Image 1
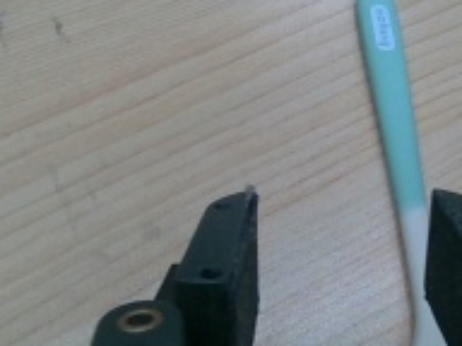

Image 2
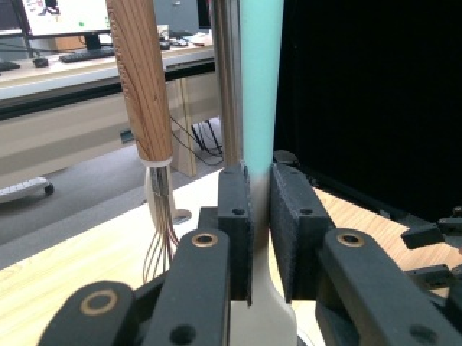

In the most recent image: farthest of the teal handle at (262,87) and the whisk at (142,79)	the whisk
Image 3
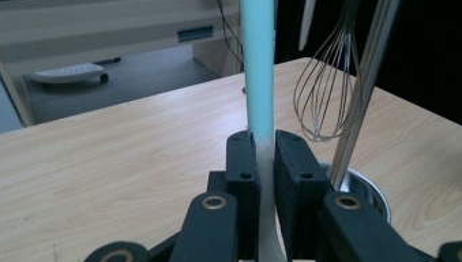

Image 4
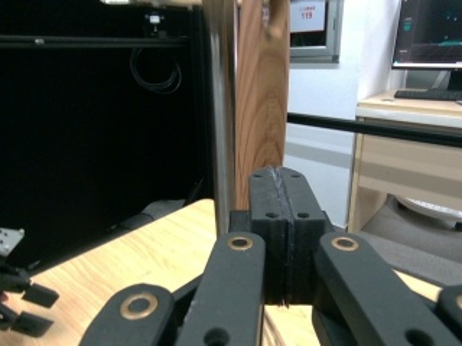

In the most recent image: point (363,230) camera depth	169 cm
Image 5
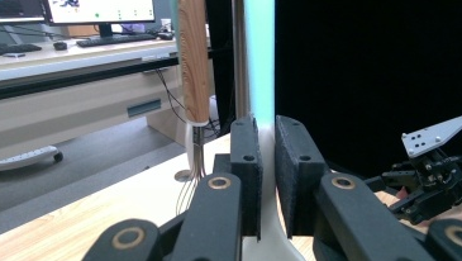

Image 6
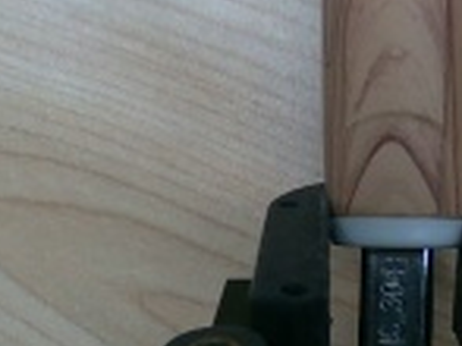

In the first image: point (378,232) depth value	16 cm
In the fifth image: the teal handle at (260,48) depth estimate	10 cm
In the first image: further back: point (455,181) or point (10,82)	point (10,82)
